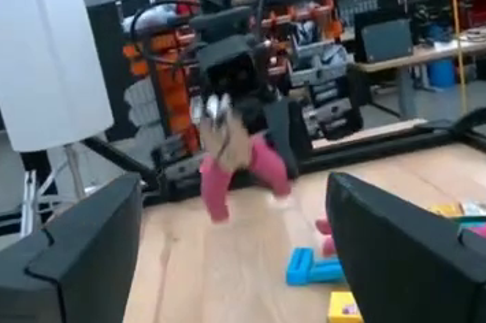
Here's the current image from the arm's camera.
Someone sees this photo directly on a screen. Which half, right or left, should they look at to find the part of the yellow box at 345,316?
right
I want a half-size crop that excludes the part of the yellow box at 345,316. Which half do I discard, left or right?
right
